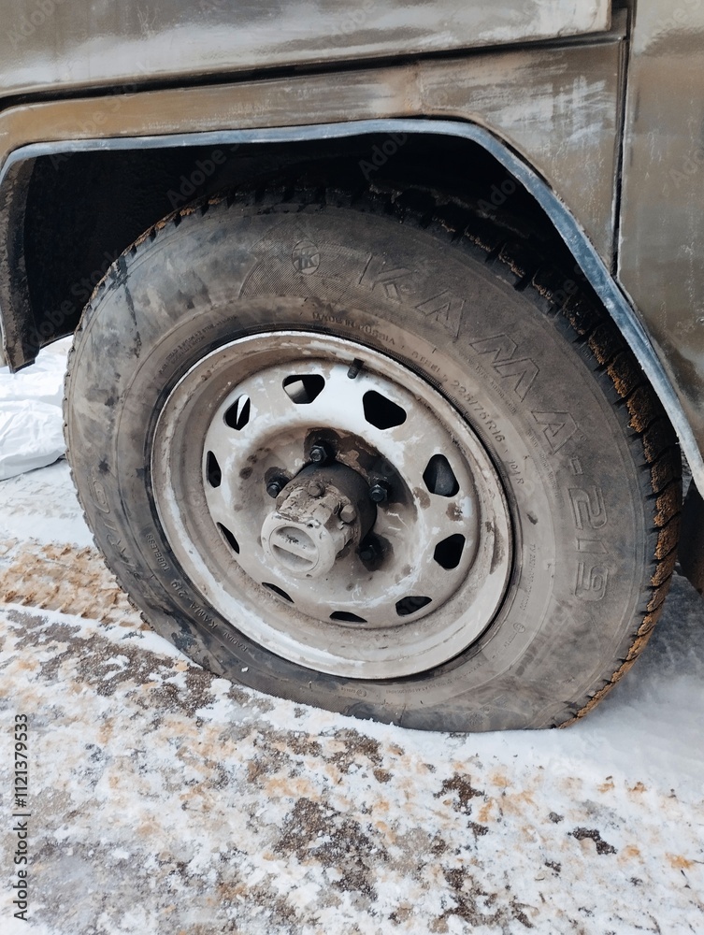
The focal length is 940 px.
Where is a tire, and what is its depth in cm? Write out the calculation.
Location: (458, 399)
Edges: (89, 306), (654, 610)
Apparent span = √((654 − 89)² + (610 − 306)²) = 642 px
Actual span ≈ 71.4 cm
Distance from the camera = focal length × actual span / apparent span = 940 × 71.4 / 642 = 104.5 cm
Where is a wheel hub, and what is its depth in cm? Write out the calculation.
Location: (317, 521)
Edges: (275, 567), (359, 474)
Apparent span = √((359 − 275)² + (567 − 474)²) = 125 px
Actual span ≈ 14.5 cm
Distance from the camera = focal length × actual span / apparent span = 940 × 14.5 / 125 = 109.0 cm
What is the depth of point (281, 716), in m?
1.168
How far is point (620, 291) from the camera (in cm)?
81.3
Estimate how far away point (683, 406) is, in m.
0.829
